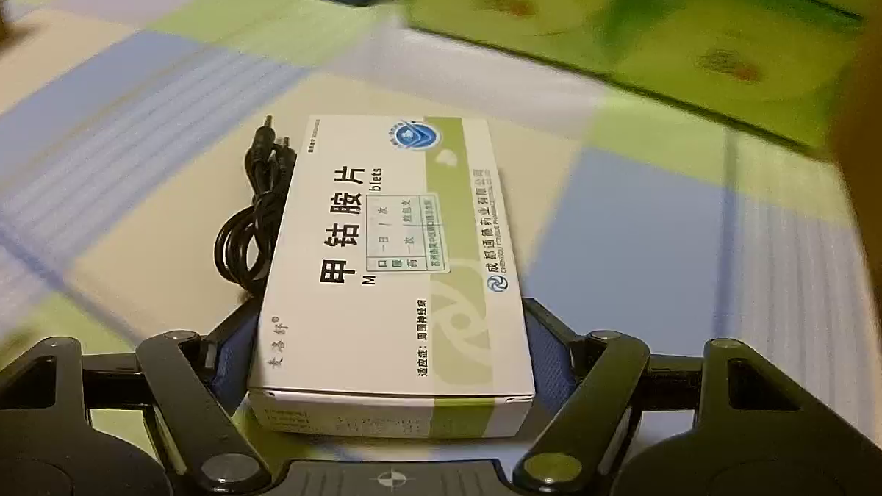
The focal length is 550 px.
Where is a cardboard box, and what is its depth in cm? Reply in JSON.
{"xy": [390, 320], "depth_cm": 12.7}
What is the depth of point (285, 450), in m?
0.122
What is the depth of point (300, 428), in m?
0.121
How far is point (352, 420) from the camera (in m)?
0.117
